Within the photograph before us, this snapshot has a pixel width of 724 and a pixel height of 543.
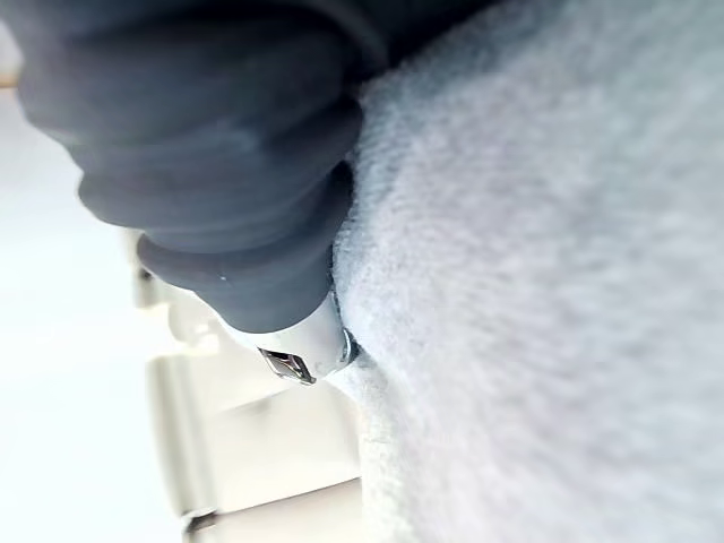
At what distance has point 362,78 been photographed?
0.226 ft

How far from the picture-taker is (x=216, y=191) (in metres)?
0.073

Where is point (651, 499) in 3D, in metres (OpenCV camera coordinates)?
(0.025, 0.018, 0.028)

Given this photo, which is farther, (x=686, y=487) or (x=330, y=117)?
(x=330, y=117)

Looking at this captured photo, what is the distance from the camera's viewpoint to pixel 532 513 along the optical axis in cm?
4.9

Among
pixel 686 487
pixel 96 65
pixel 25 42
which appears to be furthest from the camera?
pixel 25 42

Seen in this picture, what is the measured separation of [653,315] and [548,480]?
0.026m

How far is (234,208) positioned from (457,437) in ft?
0.221

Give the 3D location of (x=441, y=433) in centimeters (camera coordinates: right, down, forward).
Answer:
(2.0, 3.3, 7.7)

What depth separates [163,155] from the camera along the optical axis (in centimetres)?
7.0

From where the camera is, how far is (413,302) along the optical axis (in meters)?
0.091

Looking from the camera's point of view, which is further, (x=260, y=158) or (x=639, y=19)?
(x=260, y=158)

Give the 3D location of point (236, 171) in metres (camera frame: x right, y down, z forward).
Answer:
(-0.023, -0.023, 0.069)

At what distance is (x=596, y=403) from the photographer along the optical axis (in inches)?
1.26

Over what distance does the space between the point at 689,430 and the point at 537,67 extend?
0.131 feet

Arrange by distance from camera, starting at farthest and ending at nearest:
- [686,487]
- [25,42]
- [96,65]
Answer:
[25,42]
[96,65]
[686,487]

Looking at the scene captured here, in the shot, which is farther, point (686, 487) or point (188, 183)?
point (188, 183)

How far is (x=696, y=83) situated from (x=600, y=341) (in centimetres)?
2.9

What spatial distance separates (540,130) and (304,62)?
0.144ft

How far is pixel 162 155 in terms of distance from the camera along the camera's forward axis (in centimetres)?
7.0

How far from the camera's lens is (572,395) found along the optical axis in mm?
34

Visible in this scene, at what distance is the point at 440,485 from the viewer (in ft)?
0.217
